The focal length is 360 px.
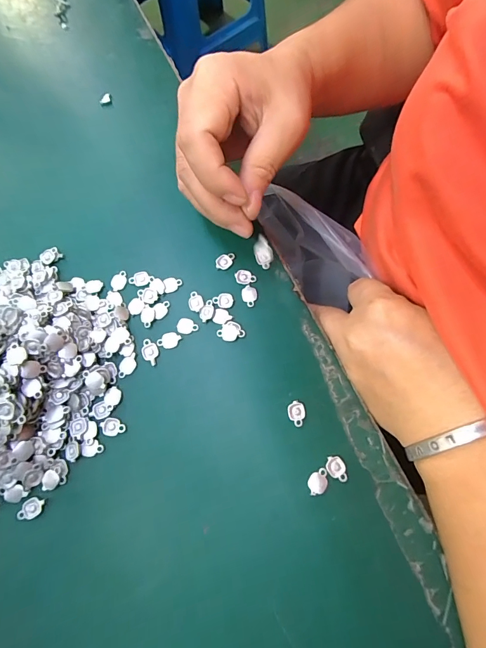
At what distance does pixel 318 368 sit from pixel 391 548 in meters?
0.100

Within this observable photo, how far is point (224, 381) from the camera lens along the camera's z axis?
221 millimetres

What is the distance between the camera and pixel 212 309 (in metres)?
0.229

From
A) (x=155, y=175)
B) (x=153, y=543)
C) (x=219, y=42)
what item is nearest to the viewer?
(x=153, y=543)

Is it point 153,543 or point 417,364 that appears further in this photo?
point 153,543

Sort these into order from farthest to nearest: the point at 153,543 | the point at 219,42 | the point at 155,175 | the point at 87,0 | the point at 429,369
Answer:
the point at 219,42 → the point at 87,0 → the point at 155,175 → the point at 153,543 → the point at 429,369

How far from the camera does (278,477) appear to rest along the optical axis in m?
0.207

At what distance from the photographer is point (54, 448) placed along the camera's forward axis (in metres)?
0.210

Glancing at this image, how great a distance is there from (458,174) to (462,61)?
0.047 m

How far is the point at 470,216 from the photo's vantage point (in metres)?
0.159

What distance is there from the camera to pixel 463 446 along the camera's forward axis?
6.60 inches

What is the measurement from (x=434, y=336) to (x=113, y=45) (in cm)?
34.2

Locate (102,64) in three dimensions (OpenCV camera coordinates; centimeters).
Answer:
(-11.9, -21.9, 28.8)

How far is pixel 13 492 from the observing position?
208mm

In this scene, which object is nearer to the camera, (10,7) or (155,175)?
(155,175)

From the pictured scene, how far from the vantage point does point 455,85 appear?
0.153m

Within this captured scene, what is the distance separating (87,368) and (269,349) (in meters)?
0.110

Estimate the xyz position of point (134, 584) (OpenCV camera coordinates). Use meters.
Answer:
(-0.057, 0.136, 0.202)

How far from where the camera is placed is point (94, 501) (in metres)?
0.209

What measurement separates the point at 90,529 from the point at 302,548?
11.6cm

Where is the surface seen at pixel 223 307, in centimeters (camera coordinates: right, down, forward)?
(-1.2, -1.2, 23.0)

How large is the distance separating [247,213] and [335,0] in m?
1.775

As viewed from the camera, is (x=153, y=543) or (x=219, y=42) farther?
(x=219, y=42)
